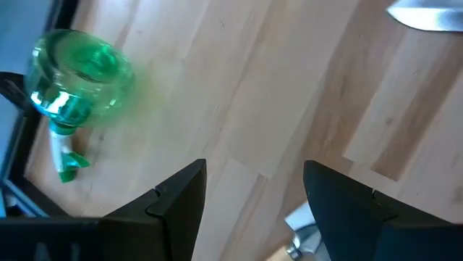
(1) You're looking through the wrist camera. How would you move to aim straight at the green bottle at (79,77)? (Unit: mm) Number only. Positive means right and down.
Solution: (-146, -31)
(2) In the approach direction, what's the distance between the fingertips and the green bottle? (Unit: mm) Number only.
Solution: 113
